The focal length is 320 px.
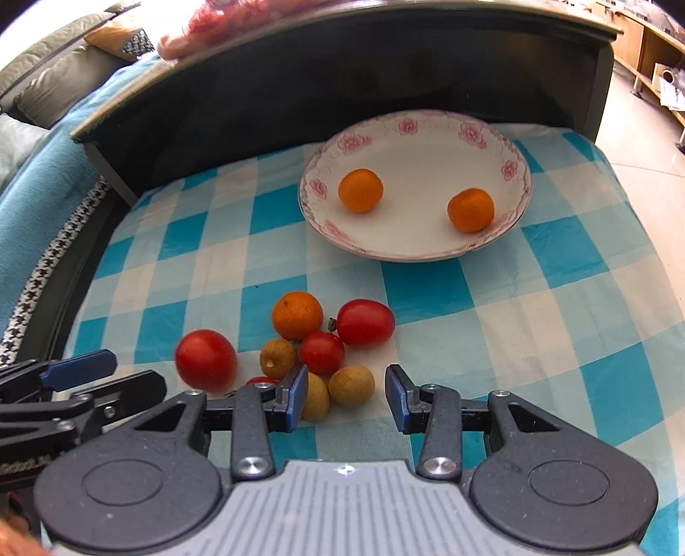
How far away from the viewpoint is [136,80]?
0.294 m

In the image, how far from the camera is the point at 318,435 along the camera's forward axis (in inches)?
7.09

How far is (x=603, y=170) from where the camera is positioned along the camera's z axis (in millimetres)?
209

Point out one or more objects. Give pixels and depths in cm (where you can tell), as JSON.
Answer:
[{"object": "round small tomato", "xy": [321, 353], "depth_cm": 18.5}, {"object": "orange", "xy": [296, 315], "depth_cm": 19.5}, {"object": "checked cloth", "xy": [492, 308], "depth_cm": 19.0}, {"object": "big red tomato", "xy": [206, 360], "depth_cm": 18.5}, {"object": "oblong red tomato", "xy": [365, 322], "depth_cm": 18.6}, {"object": "plate", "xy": [411, 252]}]

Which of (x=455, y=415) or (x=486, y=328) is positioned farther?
(x=486, y=328)

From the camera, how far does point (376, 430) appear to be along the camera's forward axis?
0.173 m

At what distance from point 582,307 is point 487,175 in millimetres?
131

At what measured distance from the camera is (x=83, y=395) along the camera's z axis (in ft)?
0.313

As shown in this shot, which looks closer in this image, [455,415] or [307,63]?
[455,415]

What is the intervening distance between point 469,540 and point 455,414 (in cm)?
4.3

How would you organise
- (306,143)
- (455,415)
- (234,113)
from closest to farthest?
(455,415), (234,113), (306,143)

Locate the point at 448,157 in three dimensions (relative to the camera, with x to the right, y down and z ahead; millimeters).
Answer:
(92, -126, 256)

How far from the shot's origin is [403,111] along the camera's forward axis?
28.0 cm

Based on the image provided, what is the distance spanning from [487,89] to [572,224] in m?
0.159

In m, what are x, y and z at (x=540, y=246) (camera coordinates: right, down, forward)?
(0.143, -0.037, 0.200)

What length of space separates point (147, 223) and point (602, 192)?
0.490 m

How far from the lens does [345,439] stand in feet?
0.574

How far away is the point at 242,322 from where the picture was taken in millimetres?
233
